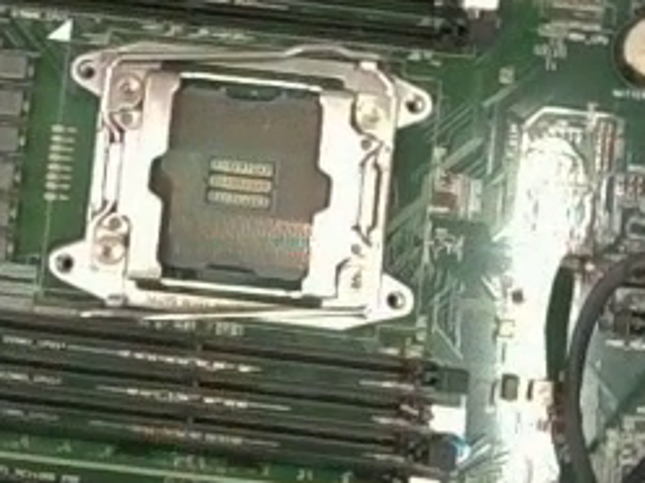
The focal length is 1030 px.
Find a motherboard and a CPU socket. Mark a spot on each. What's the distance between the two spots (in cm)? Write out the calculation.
Motherboard: pixel (146, 214), depth ≈ 28.8 cm
CPU socket: pixel (240, 162), depth ≈ 29.3 cm
Offset across the image ≈ 3.0 cm
Depth offset = 29.3 - 28.8 = 0.5 cm
Distance = sqrt(offset across the image^2 + depth offset^2) = sqrt(3.0^2 + 0.5^2) = 3.0 cm
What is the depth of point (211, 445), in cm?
29.0
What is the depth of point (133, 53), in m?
0.296
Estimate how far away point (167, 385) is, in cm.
29.0
